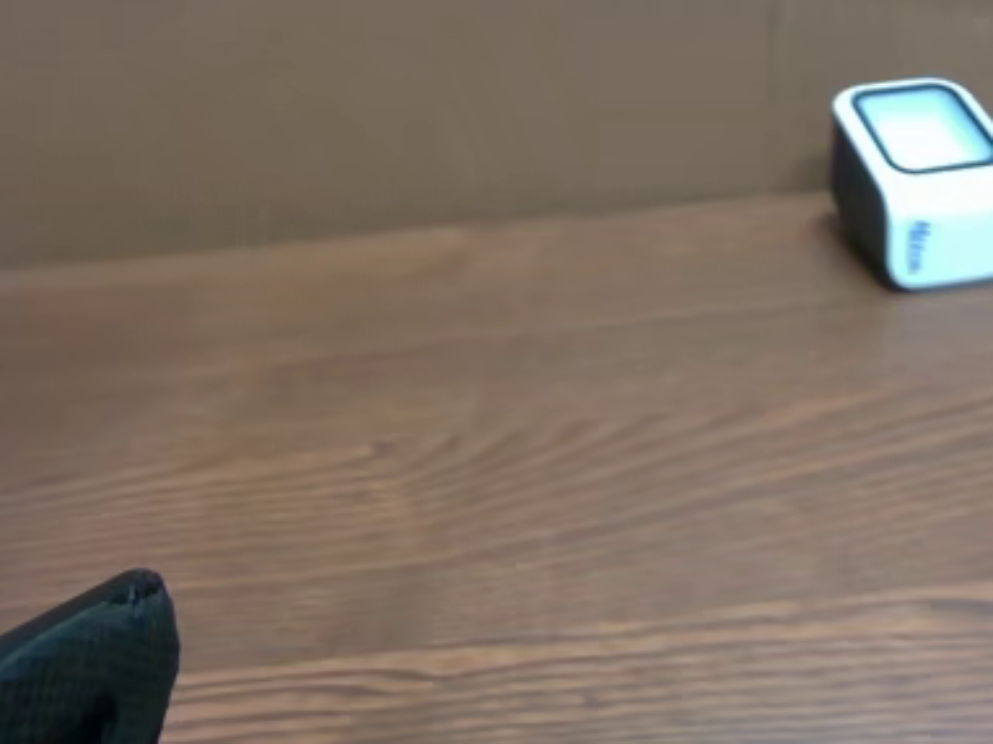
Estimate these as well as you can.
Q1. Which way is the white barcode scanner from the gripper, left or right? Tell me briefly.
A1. From what I can see, right.

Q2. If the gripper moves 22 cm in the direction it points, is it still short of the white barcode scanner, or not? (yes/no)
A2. yes

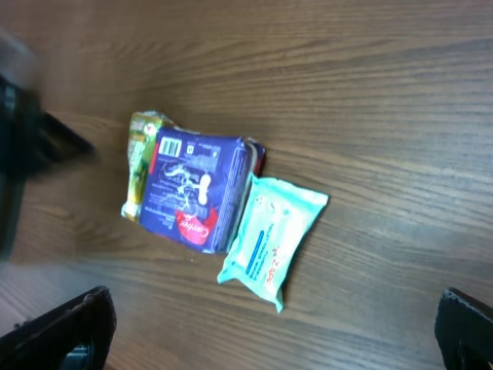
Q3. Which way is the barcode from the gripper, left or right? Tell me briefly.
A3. From what I can see, left.

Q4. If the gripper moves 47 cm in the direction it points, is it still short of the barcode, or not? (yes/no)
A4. no

